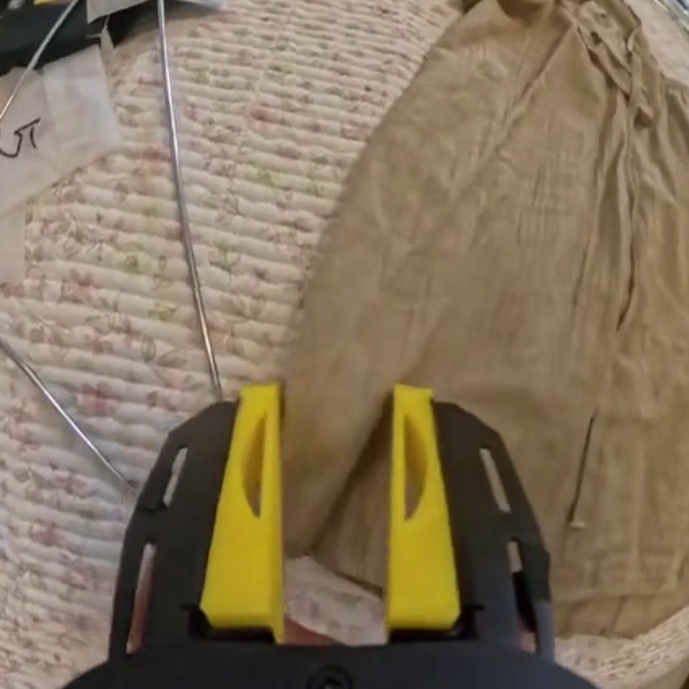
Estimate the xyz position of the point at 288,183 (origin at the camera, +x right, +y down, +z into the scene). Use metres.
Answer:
(-0.027, -0.080, 0.179)

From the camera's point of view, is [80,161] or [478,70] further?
[478,70]

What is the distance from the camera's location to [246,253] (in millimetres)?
169

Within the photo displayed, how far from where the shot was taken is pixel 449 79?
21.2 centimetres

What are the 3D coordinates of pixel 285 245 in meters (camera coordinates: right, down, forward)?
(-0.027, -0.047, 0.175)

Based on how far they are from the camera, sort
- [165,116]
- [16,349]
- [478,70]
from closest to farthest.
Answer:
[16,349] → [165,116] → [478,70]

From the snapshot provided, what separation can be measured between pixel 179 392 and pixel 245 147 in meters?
0.122

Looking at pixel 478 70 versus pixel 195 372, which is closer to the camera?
pixel 195 372

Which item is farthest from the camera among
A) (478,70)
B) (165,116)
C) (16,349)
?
(478,70)

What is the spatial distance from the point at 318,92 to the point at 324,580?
0.255 m

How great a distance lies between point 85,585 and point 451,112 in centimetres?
32.5

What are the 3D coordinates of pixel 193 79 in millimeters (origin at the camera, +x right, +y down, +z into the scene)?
(-80, -145, 171)

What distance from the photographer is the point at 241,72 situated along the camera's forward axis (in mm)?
179

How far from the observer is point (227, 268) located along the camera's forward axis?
0.166 meters

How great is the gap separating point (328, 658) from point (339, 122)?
221 millimetres

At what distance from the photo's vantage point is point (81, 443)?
0.141 metres

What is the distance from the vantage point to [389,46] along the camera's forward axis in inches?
8.01

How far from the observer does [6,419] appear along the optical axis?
0.433 ft

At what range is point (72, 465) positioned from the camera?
13.8 cm

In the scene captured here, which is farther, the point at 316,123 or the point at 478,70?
the point at 478,70

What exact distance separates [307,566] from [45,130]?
257 millimetres

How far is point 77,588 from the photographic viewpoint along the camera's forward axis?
12.9 centimetres

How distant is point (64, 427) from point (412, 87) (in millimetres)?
262
